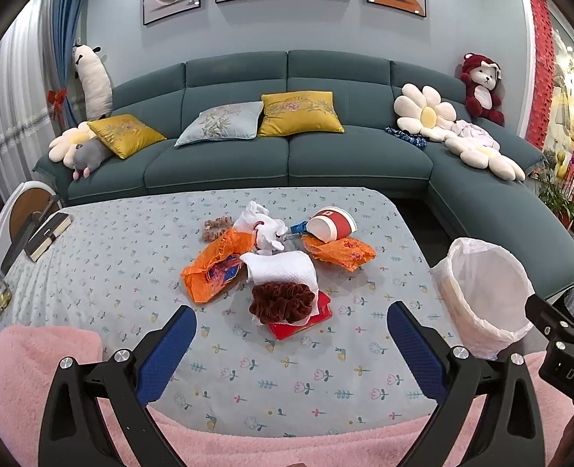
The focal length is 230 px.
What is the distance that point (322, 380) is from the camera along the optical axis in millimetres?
254

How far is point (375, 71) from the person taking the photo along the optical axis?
123.8 centimetres

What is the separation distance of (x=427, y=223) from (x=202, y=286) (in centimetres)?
127.0

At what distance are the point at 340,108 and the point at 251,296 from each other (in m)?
1.329

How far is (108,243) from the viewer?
465 mm

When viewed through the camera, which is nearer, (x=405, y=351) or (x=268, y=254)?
(x=405, y=351)

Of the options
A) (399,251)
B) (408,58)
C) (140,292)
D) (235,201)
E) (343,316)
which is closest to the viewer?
(343,316)

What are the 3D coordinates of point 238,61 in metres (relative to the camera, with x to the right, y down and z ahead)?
(-0.325, -1.141, 1.228)

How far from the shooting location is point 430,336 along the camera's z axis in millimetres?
78

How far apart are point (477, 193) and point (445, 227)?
9.63 inches

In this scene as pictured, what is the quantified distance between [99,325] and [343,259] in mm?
446

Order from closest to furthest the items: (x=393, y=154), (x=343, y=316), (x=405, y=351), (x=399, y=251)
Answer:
(x=405, y=351) → (x=343, y=316) → (x=399, y=251) → (x=393, y=154)

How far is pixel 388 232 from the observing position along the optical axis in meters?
0.470

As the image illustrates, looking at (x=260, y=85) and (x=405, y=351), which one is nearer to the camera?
(x=405, y=351)

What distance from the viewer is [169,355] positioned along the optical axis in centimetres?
8.2

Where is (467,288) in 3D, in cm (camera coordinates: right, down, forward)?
(45.0, 13.6, 44.6)

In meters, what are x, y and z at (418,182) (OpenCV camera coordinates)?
(0.628, -0.246, 0.975)

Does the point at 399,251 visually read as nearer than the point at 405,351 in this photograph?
No

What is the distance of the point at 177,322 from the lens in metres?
0.095

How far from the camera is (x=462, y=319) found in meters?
0.282

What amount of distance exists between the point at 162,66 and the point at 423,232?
7.031 feet

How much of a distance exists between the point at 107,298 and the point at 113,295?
0.64 inches

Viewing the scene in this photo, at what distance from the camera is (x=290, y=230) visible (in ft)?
1.569
